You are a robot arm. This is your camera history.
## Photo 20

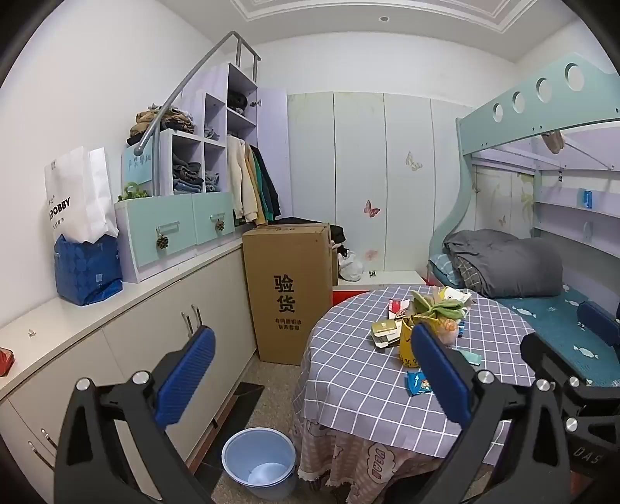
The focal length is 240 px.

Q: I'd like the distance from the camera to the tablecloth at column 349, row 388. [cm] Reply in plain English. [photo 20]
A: Close to 35 centimetres.
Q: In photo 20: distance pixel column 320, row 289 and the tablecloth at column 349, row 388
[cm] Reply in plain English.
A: Roughly 91 centimetres.
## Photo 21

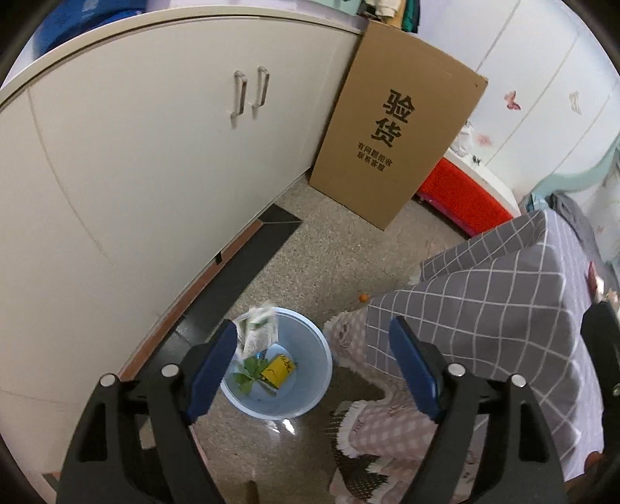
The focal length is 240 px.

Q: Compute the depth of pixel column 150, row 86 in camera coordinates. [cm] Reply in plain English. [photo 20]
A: Its depth is about 87 centimetres.
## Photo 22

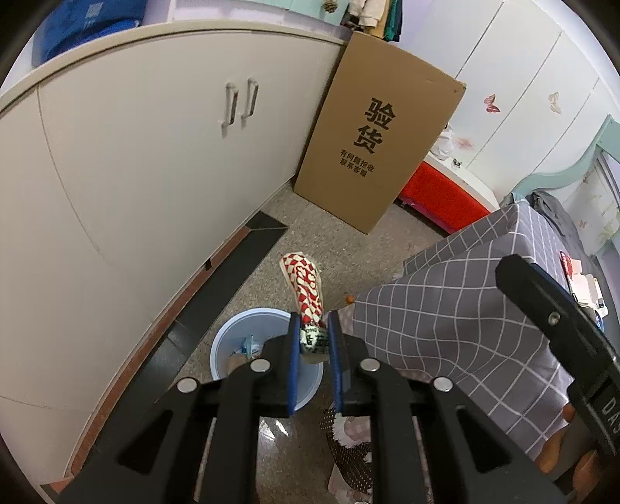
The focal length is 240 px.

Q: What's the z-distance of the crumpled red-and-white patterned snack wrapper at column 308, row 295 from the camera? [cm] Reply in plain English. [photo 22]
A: Somewhere near 13 centimetres.
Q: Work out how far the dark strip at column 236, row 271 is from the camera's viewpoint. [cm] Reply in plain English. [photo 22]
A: Estimated at 85 centimetres.
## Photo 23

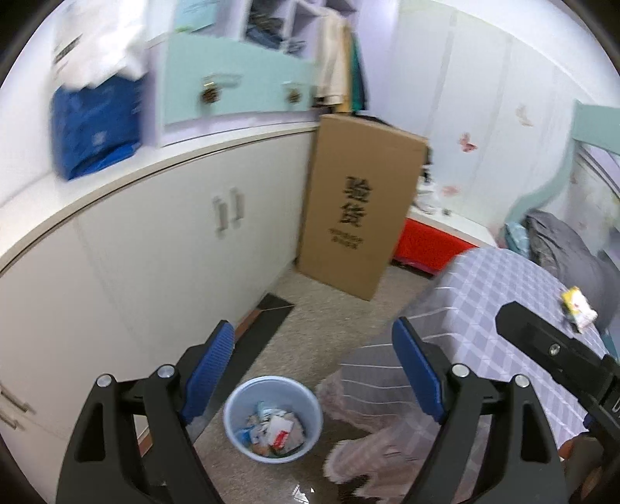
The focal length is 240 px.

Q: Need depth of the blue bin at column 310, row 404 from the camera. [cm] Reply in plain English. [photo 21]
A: The camera is 42 centimetres from the blue bin at column 310, row 404.
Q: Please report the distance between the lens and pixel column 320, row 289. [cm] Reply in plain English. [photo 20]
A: Its depth is about 125 centimetres.
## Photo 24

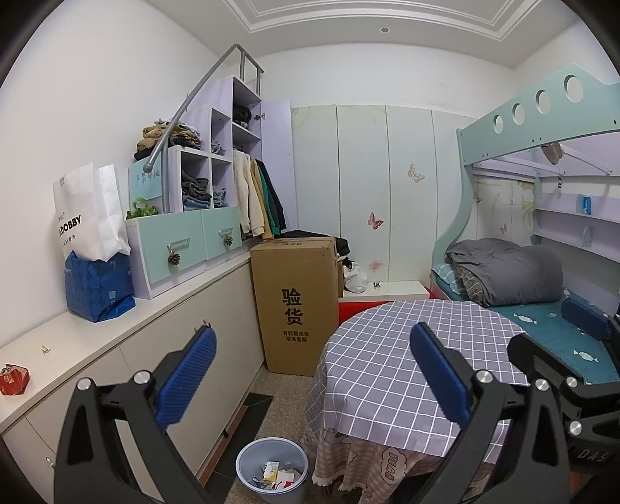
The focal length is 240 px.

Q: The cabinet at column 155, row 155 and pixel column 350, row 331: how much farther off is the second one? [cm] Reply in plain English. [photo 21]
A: 20 centimetres more distance.
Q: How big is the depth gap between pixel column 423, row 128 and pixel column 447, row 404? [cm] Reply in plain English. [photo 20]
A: 147 centimetres.
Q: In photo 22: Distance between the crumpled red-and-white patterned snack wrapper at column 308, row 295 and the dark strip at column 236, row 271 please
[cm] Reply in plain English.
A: That's roughly 78 centimetres.
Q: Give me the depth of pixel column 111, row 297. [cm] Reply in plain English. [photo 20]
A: That's 55 centimetres.
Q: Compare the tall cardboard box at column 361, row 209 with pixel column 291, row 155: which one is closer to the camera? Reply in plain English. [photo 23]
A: Pixel column 291, row 155 is nearer the lens.
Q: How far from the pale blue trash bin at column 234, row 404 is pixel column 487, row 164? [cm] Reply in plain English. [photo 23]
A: Around 181 centimetres, point to point.
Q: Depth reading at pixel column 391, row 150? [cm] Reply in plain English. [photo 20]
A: The depth is 163 centimetres.
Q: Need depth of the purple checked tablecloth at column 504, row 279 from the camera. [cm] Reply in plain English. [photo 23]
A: That's 33 centimetres.
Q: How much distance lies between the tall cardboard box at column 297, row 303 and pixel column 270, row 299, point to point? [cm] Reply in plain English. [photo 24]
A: Approximately 15 centimetres.
